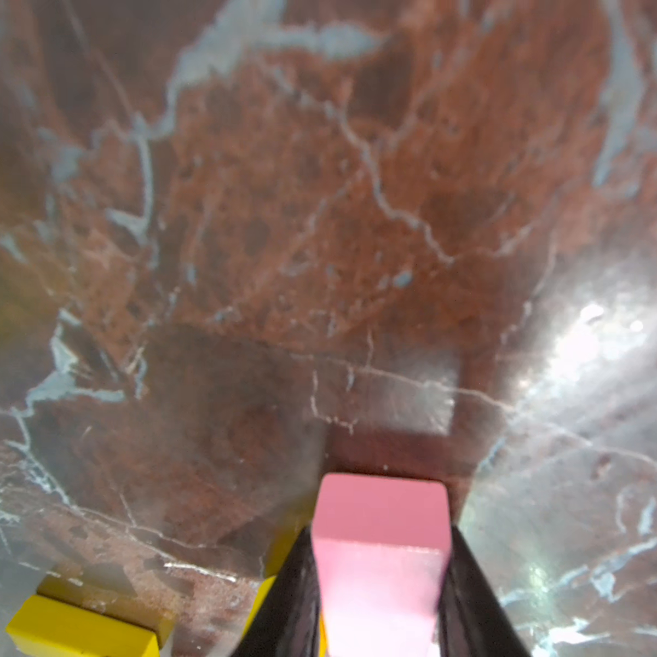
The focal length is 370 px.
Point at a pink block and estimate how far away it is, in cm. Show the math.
Position in the image: (383, 518)
Opposite edges: (316, 565), (446, 565)
Size in the image = 446 - 316 = 130 px
True size: about 2.8 cm
Distance = focal length * true size / size in the image = 370 * 2.8 / 130 = 8.0 cm
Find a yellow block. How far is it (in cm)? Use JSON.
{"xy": [51, 628], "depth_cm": 16.3}
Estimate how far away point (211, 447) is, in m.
0.094
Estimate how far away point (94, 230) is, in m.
0.066
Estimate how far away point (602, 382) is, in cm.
6.6
